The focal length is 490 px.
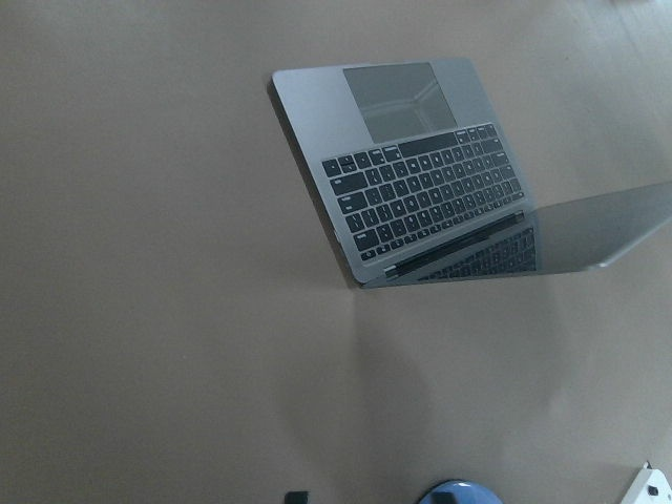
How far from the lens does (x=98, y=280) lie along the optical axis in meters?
0.33

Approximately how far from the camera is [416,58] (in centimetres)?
57.6

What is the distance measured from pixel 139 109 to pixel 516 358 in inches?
17.22

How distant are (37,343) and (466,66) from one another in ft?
1.82

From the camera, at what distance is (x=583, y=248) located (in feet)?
1.04

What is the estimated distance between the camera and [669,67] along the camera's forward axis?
1040 mm

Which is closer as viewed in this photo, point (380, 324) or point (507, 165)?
point (380, 324)

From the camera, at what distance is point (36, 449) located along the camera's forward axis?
0.28 meters

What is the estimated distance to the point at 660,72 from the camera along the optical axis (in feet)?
3.30

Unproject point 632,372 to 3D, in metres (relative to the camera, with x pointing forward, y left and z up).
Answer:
(0.641, -0.390, -0.155)

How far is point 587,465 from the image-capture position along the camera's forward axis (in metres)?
0.54

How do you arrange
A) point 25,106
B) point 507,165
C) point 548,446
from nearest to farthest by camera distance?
point 25,106
point 548,446
point 507,165

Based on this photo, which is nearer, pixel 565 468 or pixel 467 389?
pixel 467 389

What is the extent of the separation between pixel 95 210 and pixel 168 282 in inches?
2.75

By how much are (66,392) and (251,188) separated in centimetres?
20.1

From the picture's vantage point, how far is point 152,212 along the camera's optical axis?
14.09 inches

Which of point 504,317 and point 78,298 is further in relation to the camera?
point 504,317

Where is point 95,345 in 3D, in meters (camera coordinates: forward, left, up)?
(0.314, 0.155, -0.059)

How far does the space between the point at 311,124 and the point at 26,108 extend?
0.735 feet

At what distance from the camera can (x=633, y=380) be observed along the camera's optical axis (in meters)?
0.64

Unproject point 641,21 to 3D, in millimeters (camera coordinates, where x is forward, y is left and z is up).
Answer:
(1024, -643, 493)

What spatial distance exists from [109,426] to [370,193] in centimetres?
28.9

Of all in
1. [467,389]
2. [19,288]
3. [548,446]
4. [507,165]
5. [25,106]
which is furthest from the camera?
[507,165]
